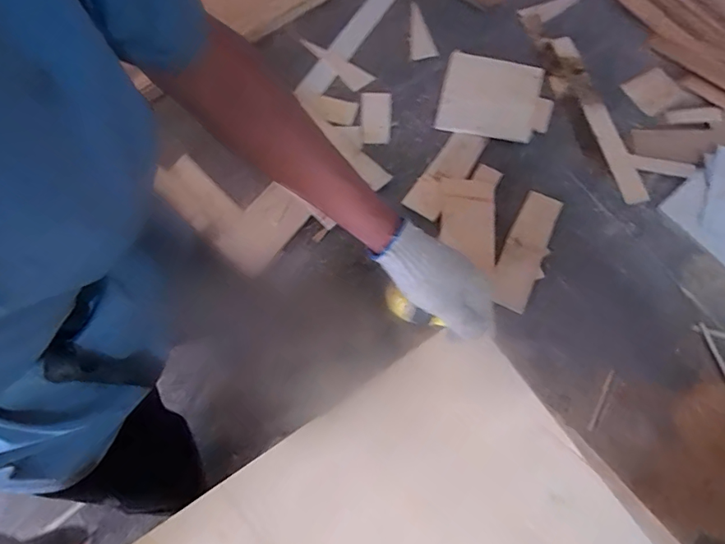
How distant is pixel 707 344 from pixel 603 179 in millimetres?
621

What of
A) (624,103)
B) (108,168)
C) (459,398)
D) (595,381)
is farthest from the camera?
(624,103)

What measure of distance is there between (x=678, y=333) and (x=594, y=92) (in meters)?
0.961

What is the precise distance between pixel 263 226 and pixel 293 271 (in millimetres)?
185

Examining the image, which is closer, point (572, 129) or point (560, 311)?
point (560, 311)

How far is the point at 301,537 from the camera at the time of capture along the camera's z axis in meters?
0.503

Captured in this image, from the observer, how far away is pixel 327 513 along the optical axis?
525 millimetres

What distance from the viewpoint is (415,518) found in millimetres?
522

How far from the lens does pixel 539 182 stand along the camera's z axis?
160.8cm

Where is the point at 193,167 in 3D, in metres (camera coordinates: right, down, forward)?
(-0.557, -0.346, 1.530)

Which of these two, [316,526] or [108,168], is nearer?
[108,168]

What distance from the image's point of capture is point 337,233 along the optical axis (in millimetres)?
1517

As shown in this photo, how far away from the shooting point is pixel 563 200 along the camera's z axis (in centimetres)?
159.5

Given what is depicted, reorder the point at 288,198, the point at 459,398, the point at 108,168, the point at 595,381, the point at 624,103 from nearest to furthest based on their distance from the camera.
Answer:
the point at 108,168
the point at 459,398
the point at 595,381
the point at 288,198
the point at 624,103

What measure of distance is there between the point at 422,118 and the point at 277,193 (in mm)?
610

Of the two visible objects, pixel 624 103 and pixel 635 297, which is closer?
pixel 635 297

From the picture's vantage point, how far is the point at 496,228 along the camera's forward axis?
1604mm

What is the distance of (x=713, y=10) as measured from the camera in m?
1.903

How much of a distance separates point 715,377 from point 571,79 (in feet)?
3.772

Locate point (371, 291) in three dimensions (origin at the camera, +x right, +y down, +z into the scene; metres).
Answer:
(0.027, 0.061, 1.474)

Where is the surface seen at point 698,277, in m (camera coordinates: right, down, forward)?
(1.081, 0.017, 1.495)

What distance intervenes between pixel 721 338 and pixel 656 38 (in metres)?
1.193

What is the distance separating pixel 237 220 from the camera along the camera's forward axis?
155.2 cm
